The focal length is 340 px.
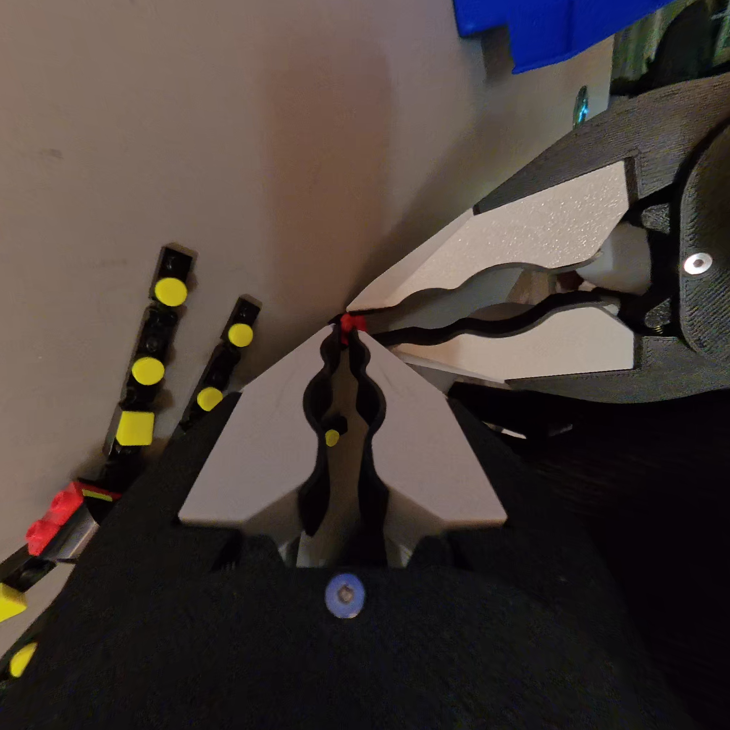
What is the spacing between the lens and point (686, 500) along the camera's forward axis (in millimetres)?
194

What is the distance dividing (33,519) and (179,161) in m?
0.11

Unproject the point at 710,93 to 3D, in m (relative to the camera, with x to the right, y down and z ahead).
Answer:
(0.085, -0.067, 0.088)

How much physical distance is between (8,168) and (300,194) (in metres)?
0.08

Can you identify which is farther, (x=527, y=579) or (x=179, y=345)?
(x=179, y=345)

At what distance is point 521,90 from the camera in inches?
8.67

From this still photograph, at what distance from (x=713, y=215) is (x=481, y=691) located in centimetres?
12.4

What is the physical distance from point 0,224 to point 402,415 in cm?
10.4

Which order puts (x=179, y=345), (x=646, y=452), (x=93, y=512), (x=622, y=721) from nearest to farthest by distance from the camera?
(x=622, y=721)
(x=93, y=512)
(x=179, y=345)
(x=646, y=452)

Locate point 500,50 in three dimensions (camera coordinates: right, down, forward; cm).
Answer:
(7.4, -17.6, 19.3)

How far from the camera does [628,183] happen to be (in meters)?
0.10

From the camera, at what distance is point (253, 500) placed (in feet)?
0.22

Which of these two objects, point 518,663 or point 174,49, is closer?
point 518,663

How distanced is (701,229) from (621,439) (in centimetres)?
18.6

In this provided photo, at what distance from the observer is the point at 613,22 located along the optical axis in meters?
0.13

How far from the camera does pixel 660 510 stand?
0.653 feet

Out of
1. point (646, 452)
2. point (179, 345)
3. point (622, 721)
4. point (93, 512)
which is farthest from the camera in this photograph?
point (646, 452)

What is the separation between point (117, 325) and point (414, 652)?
0.341ft

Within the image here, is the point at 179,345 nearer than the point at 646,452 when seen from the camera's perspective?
Yes

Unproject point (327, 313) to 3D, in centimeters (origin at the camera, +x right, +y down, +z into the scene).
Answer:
(-1.8, -2.3, 15.1)

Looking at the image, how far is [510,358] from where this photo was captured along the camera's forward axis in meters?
0.13

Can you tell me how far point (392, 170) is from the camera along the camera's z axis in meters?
0.16

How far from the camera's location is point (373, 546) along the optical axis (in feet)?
0.72
